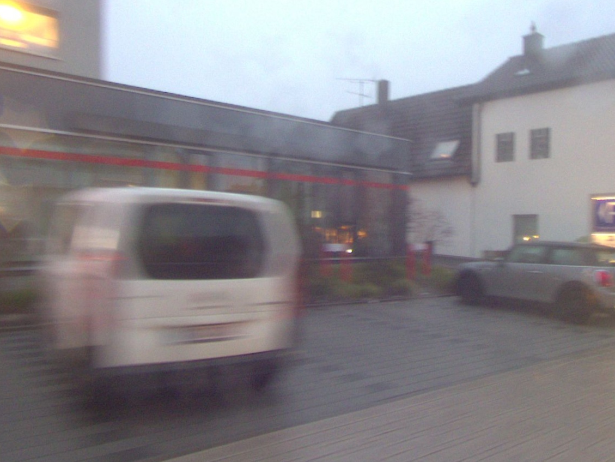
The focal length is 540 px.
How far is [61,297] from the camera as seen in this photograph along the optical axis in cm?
386

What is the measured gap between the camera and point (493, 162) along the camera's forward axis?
61.5 feet

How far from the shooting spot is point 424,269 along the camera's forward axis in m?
13.9

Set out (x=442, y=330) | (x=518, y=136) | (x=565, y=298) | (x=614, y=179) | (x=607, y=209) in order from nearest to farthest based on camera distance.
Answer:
(x=442, y=330) < (x=565, y=298) < (x=607, y=209) < (x=614, y=179) < (x=518, y=136)

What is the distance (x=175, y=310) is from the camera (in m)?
4.22

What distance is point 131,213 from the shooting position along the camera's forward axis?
4.19m

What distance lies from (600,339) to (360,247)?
8.37 meters

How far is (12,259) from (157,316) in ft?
15.9

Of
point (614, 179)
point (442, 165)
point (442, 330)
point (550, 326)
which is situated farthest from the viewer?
point (442, 165)

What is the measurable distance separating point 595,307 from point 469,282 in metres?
2.80

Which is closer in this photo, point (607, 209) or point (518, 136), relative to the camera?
point (607, 209)

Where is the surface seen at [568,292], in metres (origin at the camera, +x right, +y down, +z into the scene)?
(4.78, 1.07, 9.46)

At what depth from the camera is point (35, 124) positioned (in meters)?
10.7

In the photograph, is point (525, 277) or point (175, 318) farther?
point (525, 277)

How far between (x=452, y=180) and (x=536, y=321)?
11554 mm

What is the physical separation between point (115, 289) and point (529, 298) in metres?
8.31

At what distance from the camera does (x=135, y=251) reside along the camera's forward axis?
4.16 meters

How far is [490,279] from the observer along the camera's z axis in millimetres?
10863

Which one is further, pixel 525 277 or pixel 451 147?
pixel 451 147

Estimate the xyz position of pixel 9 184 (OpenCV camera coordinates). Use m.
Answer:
(-6.04, -0.91, 11.70)

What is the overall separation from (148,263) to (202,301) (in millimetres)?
490

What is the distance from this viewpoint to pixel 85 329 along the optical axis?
13.0ft

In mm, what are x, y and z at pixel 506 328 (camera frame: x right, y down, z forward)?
(3198, 1493, 8382)
